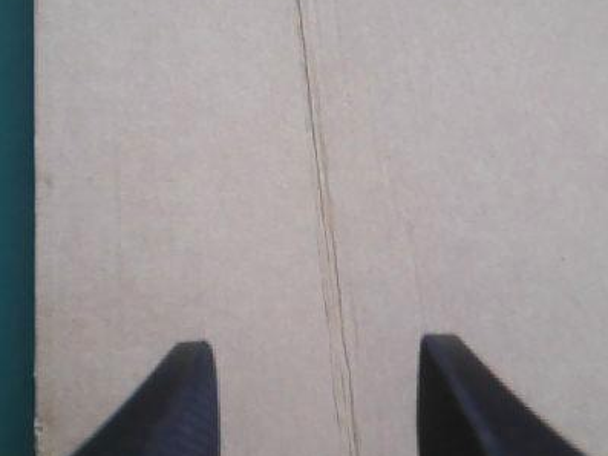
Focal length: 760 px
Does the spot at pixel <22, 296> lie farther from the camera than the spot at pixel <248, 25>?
no
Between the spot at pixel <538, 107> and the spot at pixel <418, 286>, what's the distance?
Straight-line distance, the spot at pixel <538, 107> to the spot at pixel <418, 286>: 90 millimetres.
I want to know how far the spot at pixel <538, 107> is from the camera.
The camera is separated from the spot at pixel <538, 107> by 298 millimetres.
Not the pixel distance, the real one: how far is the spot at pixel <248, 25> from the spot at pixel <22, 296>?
The straight-line distance between the spot at pixel <248, 25> and the spot at pixel <22, 296> is 128 millimetres.
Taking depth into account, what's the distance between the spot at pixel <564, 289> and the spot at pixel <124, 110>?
The actual distance between the spot at pixel <564, 289> and the spot at pixel <124, 110> is close to 173 millimetres.
